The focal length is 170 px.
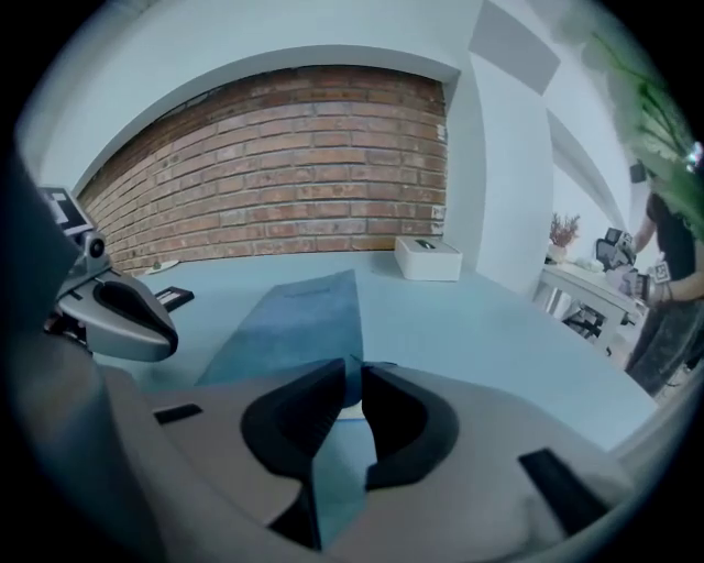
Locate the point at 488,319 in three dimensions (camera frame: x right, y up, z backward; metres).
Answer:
(0.192, -0.056, -0.192)

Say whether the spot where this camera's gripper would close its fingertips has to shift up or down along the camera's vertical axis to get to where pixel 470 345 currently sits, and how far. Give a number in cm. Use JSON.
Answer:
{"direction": "down", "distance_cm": 2.1}

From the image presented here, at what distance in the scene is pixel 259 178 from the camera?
0.461 metres

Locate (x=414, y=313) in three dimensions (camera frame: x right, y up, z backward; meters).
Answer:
(0.084, -0.047, -0.219)

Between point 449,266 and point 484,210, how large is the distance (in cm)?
24.6

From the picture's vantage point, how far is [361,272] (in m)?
0.375

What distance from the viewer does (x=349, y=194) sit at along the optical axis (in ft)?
1.673

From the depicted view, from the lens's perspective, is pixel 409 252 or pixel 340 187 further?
pixel 340 187

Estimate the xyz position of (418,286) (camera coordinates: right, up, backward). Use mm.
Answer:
(123, -12, -298)

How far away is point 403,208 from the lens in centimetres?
54.0

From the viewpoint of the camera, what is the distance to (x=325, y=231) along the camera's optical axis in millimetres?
549

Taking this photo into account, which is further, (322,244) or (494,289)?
(322,244)

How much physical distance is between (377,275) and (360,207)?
29.5 centimetres

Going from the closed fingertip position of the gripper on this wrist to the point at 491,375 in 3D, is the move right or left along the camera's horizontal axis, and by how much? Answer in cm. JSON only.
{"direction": "right", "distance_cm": 14.0}

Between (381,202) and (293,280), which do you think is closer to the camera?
(293,280)

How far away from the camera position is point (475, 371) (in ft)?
0.413

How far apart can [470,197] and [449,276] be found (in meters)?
0.311

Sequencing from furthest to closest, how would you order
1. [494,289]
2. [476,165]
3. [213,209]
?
1. [213,209]
2. [476,165]
3. [494,289]

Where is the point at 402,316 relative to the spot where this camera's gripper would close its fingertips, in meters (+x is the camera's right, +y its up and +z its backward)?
(0.073, 0.004, -0.110)

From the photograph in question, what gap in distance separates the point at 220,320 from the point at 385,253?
47.6 cm

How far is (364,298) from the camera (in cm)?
26.3

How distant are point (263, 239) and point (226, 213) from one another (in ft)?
0.578

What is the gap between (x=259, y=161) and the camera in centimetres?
43.8

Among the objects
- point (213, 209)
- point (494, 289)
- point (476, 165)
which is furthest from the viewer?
point (213, 209)

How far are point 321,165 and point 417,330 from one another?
54.7cm

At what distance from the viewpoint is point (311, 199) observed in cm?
50.8

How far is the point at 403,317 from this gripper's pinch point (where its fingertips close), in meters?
0.131
